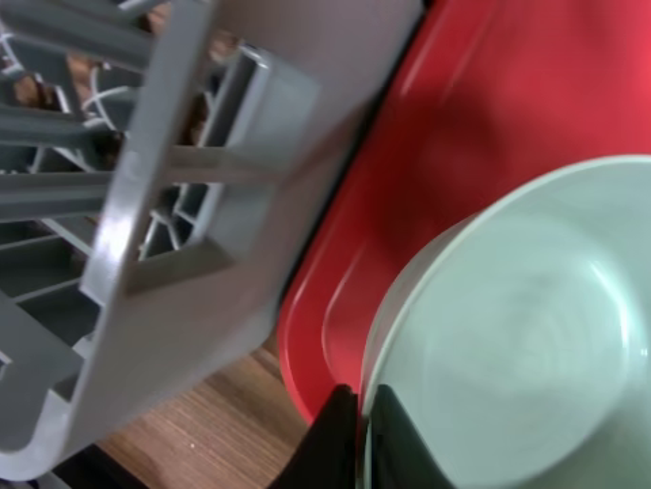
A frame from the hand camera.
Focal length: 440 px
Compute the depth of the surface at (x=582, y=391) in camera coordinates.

I'd say 11.6 cm.

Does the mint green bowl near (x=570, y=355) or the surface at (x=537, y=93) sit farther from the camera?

The surface at (x=537, y=93) is the more distant one.

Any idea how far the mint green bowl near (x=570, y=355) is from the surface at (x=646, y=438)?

Straight line: 2.8 cm.

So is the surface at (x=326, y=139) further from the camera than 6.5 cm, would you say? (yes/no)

yes

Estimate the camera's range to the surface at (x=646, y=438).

It's roughly 11.0 cm from the lens.

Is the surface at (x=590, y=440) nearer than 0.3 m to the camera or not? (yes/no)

yes

